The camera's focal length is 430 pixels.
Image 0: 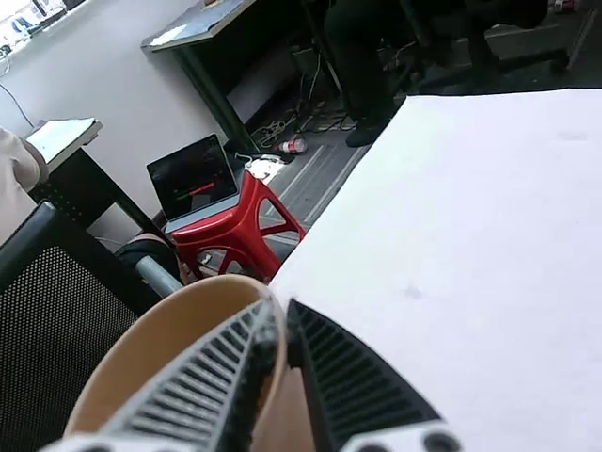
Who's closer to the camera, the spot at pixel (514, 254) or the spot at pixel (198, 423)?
Out of the spot at pixel (514, 254) and the spot at pixel (198, 423), closest to the camera is the spot at pixel (198, 423).
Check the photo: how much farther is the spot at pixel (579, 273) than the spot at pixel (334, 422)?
The depth of the spot at pixel (579, 273) exceeds that of the spot at pixel (334, 422) by 223 mm.
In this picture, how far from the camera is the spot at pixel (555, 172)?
Along the camera's viewing axis, the spot at pixel (555, 172) is 363 mm out.
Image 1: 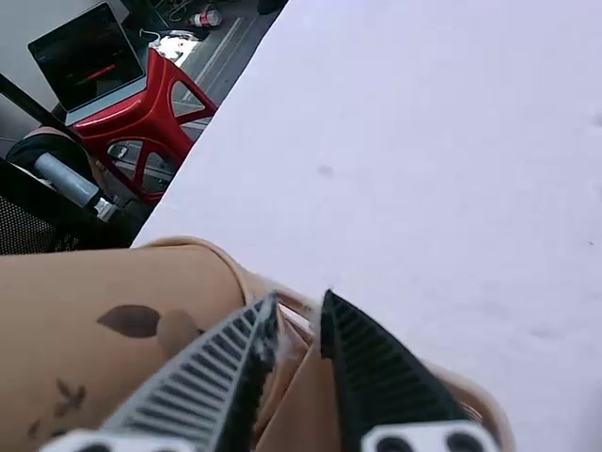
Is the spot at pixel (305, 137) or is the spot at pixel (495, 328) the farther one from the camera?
For the spot at pixel (305, 137) versus the spot at pixel (495, 328), the deeper object is the spot at pixel (305, 137).
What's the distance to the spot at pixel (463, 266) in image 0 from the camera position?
The picture puts the spot at pixel (463, 266) in image 0 at a depth of 342 mm.
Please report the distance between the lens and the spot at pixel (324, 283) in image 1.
The camera's distance to the spot at pixel (324, 283) in image 1 comes out to 294 mm.
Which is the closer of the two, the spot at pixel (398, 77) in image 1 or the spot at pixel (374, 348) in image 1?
Looking at the spot at pixel (398, 77) in image 1 and the spot at pixel (374, 348) in image 1, the camera sits closer to the spot at pixel (374, 348) in image 1.
